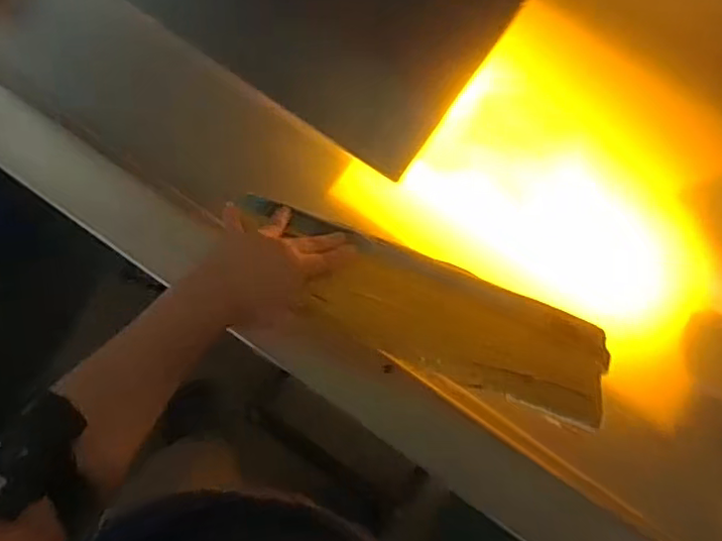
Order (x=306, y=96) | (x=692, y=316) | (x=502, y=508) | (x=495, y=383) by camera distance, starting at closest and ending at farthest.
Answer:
(x=495, y=383) → (x=502, y=508) → (x=692, y=316) → (x=306, y=96)

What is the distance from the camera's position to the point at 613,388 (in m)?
1.010

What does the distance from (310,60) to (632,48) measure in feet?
2.032

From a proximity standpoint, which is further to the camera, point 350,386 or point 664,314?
point 664,314

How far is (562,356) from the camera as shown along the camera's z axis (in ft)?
2.022

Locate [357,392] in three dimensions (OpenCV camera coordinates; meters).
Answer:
(-0.004, 0.149, 0.752)

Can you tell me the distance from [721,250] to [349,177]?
64.7 cm

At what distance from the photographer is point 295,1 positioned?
989mm

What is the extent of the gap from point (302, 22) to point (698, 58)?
0.691 meters

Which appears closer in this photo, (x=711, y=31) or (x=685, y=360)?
(x=685, y=360)

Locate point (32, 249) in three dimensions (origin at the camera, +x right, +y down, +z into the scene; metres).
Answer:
(-0.967, -0.061, 1.805)

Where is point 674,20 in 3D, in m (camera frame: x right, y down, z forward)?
(0.568, -0.453, 1.112)

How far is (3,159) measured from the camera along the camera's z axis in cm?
69.9

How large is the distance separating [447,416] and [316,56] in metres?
0.638

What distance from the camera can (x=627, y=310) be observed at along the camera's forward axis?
993mm

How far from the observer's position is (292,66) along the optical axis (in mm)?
1036

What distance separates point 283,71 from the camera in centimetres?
104.3

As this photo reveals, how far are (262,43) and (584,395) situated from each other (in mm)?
756

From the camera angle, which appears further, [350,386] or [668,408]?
[668,408]

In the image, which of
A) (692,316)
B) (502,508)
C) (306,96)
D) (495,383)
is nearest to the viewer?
(495,383)

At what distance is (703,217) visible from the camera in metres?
1.089

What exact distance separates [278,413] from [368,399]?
0.149m

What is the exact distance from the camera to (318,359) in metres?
0.739
